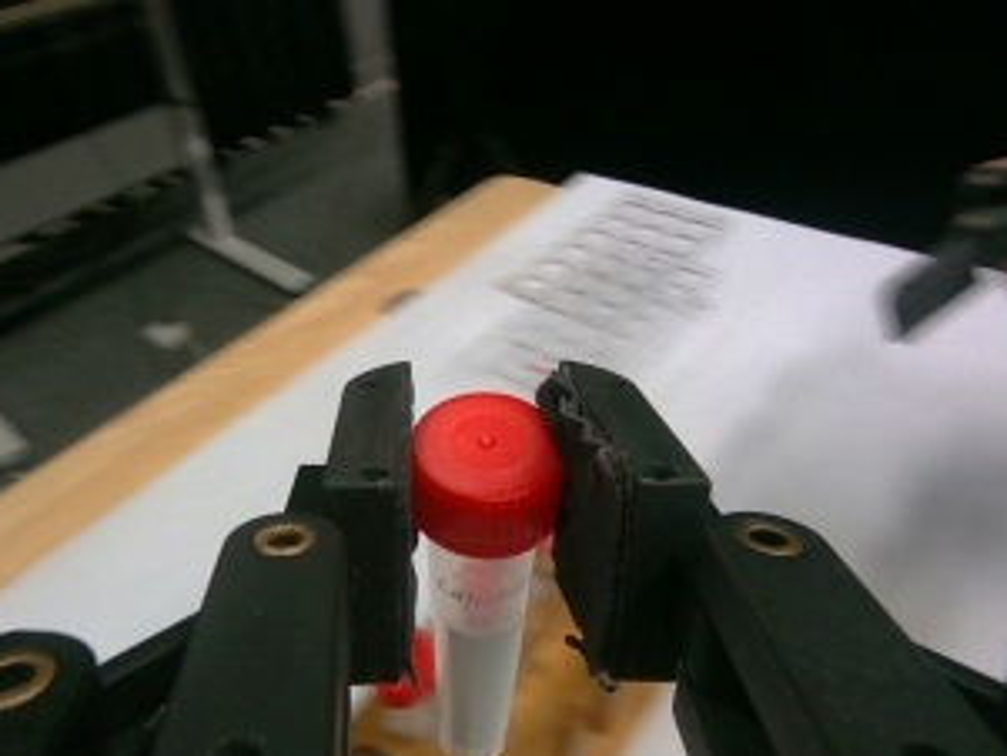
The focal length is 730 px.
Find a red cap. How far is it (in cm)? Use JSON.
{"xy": [486, 476], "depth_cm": 8.5}
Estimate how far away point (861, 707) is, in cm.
5.0
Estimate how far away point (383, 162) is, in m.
2.278
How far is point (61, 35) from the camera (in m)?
1.780
